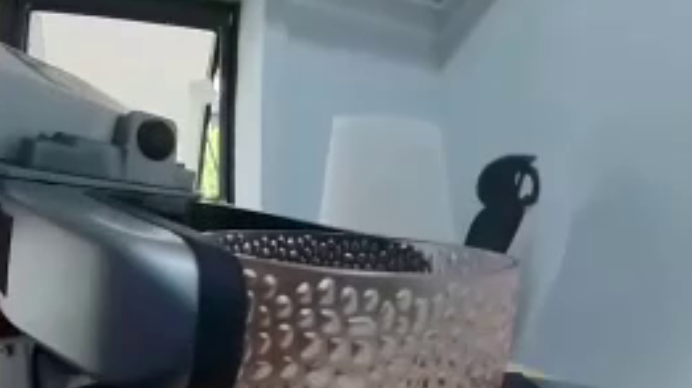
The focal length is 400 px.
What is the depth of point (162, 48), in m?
1.591
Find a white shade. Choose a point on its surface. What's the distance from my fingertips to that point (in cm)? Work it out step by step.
Where the fingertips would meet: pixel (310, 371), depth ≈ 10.7 cm
White shade: pixel (389, 183), depth ≈ 36.7 cm
Forward = object depth - fingertip depth = 36.7 - 10.7 = 26.0 cm
Right of the fingertips ≈ 5.8 cm
Down from the fingertips ≈ -5.3 cm
Distance = sqrt(forward^2 + right^2 + down^2) = sqrt(26.0^2 + 5.8^2 + (-5.3)^2) = 27.2 cm
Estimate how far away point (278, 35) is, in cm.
147.5
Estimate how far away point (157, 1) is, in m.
1.453
